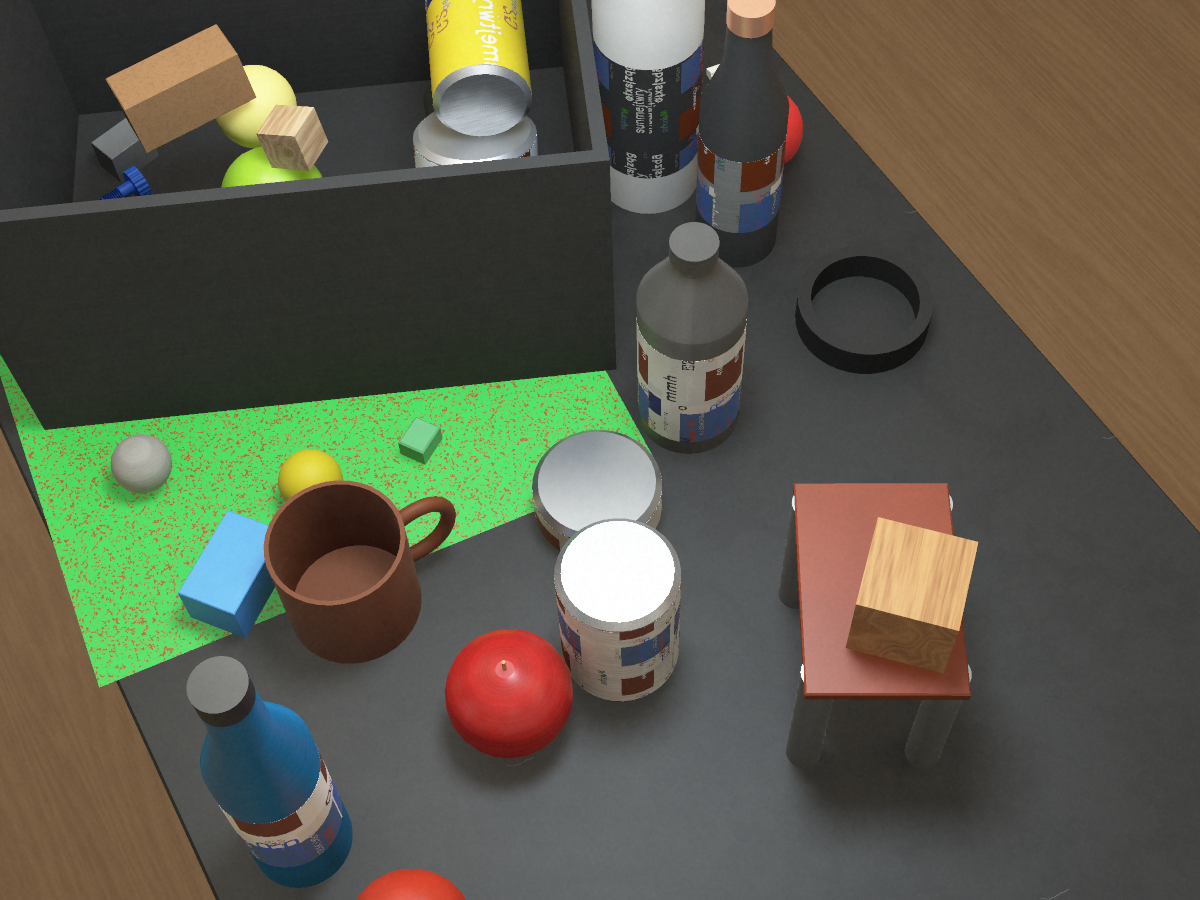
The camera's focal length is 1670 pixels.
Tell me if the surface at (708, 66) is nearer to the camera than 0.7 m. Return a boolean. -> false
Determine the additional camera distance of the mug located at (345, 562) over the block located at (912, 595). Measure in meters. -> approx. 0.212 m
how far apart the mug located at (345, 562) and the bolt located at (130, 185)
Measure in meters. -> approx. 0.363 m
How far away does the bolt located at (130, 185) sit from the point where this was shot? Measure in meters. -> approx. 1.247 m
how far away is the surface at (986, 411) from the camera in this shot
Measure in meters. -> approx. 1.146 m
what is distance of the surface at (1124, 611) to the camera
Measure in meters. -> approx. 1.065 m
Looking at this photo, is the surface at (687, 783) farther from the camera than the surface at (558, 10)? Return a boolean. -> false
